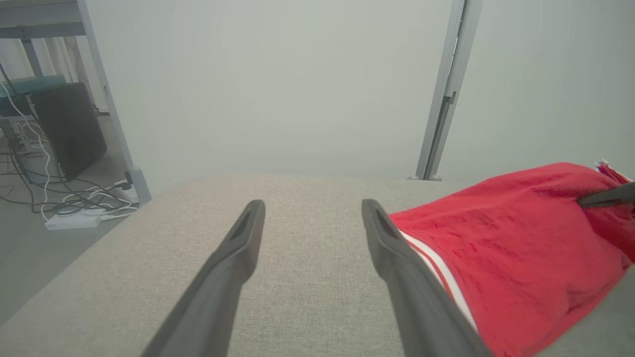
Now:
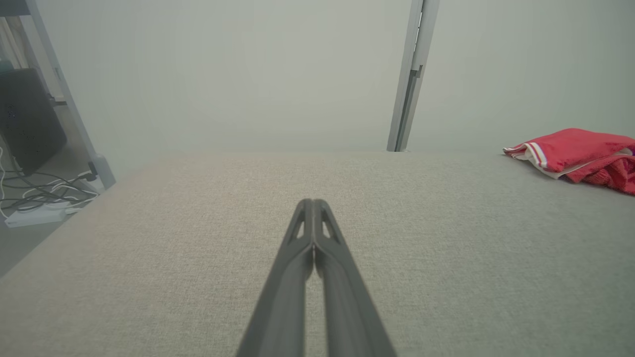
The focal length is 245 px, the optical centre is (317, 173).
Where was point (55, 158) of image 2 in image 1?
[95, 165]
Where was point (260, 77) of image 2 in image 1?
[292, 100]
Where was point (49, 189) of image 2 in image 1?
[87, 196]
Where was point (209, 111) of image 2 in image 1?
[241, 130]
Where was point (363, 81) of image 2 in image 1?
[394, 106]
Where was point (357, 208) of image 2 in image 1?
hidden
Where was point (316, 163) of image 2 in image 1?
[346, 191]
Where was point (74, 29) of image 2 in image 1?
[123, 51]
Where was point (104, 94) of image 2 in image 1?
[146, 111]
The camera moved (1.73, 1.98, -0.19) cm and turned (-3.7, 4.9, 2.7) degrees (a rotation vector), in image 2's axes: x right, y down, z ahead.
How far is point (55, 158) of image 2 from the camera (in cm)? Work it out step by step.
Same point in image 1: (95, 165)
Lens distortion: too large to triangulate
Depth ≈ 130.6 cm
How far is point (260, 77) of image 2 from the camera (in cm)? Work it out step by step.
Same point in image 1: (292, 100)
Lens distortion: small
Corrected for the turn = (292, 100) rotated by (3.7, -4.9, -2.7) degrees = (266, 83)
Parallax in x = 266 − 260 = 6 px, too small to triangulate
Depth ≈ 68.3 cm
